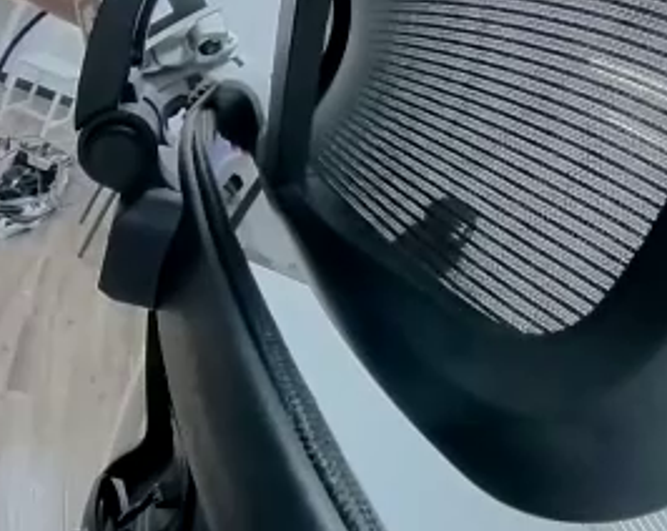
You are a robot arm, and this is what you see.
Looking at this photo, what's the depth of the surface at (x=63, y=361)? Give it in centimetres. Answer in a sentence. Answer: The camera sees the surface at (x=63, y=361) at a depth of 108.0 cm.
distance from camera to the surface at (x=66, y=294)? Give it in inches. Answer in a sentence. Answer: The z-distance from the camera to the surface at (x=66, y=294) is 52.1 in.
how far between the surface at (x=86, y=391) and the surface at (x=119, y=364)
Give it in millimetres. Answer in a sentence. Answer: The distance from the surface at (x=86, y=391) to the surface at (x=119, y=364) is 167 mm.
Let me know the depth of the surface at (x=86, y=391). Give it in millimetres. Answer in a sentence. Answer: The surface at (x=86, y=391) lies at roughly 1038 mm from the camera.
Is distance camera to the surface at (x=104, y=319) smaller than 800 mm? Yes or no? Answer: no
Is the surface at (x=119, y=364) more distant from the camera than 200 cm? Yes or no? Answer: no
